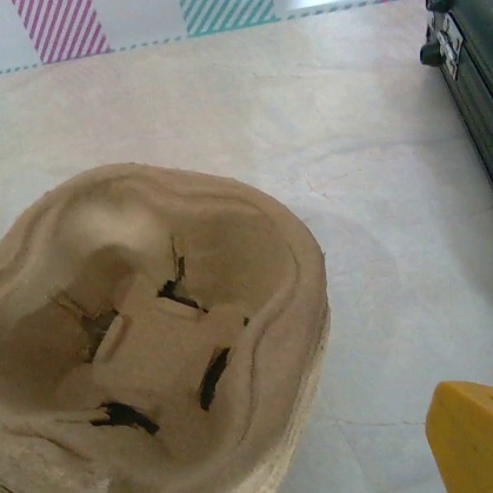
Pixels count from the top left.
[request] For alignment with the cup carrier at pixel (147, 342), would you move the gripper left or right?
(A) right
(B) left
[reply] (B)
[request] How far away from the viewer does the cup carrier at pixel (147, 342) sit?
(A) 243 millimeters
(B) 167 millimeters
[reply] (B)
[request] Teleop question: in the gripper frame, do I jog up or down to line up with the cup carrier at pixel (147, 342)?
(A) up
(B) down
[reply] (B)
